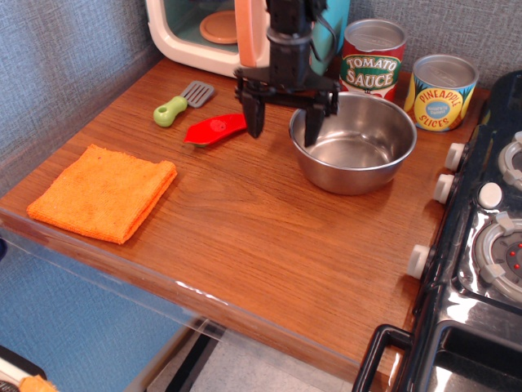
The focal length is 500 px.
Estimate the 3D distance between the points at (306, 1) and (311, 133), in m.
0.123
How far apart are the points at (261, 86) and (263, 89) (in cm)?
0.6
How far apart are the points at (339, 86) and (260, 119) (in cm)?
9.2
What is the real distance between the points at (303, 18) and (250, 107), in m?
0.101
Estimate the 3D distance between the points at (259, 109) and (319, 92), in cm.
6.1
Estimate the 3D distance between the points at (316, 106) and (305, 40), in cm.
6.3
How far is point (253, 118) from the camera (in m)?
0.484
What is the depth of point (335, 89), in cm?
44.6
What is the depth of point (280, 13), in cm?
40.9
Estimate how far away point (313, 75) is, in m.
0.462
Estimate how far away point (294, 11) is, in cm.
40.2
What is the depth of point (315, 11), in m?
0.407
